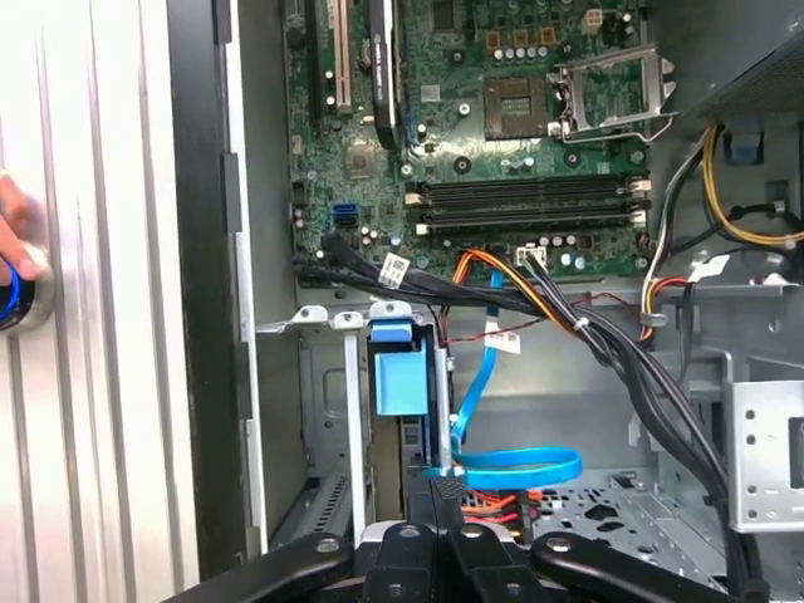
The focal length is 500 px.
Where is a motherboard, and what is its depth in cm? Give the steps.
Location: (450, 131)
Edges: (290, 140), (645, 140)
Apparent size = 645 - 290 = 355 px
Physical size ≈ 24.2 cm
Depth = focal length · physical size / apparent size = 500 · 24.2 / 355 = 34.1 cm
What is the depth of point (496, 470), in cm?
20.8
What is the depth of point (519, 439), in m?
0.363
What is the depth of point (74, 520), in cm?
38.8
